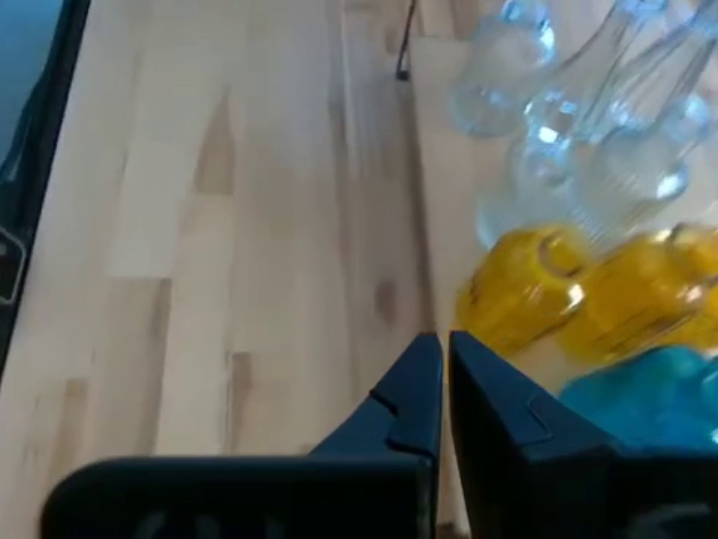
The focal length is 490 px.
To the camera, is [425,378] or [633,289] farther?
[633,289]

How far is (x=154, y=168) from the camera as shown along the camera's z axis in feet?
1.316

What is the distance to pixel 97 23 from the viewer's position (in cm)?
45.6

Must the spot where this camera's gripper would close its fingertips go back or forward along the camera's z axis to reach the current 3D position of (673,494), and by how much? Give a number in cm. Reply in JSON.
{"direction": "back", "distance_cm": 7.4}

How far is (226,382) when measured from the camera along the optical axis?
1.109 feet

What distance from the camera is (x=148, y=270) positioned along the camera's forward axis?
36.5 centimetres

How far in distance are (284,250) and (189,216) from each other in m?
0.078

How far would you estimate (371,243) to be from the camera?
1.295 feet

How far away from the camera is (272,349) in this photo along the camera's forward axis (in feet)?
1.150

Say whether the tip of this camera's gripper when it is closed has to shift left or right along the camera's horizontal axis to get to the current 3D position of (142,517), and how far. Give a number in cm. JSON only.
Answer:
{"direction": "left", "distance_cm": 3.6}

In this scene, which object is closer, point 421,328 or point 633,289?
point 633,289

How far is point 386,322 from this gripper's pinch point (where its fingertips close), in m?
0.262

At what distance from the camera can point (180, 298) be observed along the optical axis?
35.9 centimetres

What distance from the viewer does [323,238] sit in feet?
1.286

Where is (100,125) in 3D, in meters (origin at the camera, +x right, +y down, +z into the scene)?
(-0.208, -0.117, 0.412)

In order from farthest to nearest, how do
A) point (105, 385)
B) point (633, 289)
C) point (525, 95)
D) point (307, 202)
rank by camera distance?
point (307, 202)
point (525, 95)
point (105, 385)
point (633, 289)

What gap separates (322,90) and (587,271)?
12.07 inches

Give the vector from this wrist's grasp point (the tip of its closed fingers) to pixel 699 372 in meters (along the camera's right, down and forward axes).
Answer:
(0.158, 0.035, 0.132)

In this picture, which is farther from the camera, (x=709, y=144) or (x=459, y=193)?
(x=459, y=193)

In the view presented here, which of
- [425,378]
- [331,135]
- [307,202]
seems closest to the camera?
[425,378]

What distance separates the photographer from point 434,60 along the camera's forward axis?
42.4 cm

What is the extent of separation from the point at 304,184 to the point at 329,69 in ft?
0.436

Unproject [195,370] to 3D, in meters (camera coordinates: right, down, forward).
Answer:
(-0.110, 0.068, 0.339)

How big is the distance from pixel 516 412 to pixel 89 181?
40.4 centimetres

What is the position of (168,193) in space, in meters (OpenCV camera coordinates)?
(-0.147, -0.059, 0.393)

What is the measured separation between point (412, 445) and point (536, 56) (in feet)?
1.142
